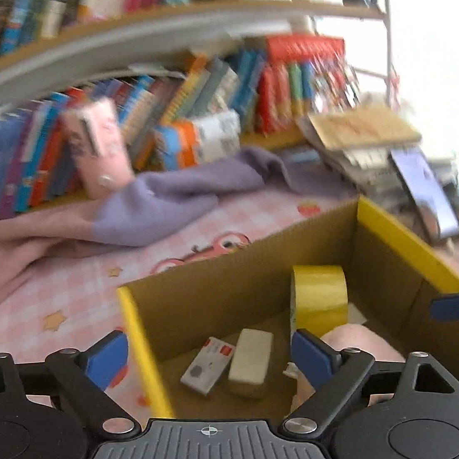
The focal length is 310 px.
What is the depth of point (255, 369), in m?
0.245
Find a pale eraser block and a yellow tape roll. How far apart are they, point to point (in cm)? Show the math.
Pale eraser block: at (250, 357), depth: about 25.2 cm
Yellow tape roll: at (320, 299), depth: about 23.1 cm
Offset across the image: about 7.3 cm
Depth offset = 25.2 - 23.1 = 2.1 cm
Distance = sqrt(offset across the image^2 + depth offset^2) = sqrt(7.3^2 + 2.1^2) = 7.6 cm
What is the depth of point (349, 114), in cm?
49.1
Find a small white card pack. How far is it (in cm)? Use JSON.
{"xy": [208, 366], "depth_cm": 27.7}
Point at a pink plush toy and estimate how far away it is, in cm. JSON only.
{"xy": [356, 339], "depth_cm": 18.0}
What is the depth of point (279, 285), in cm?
29.5
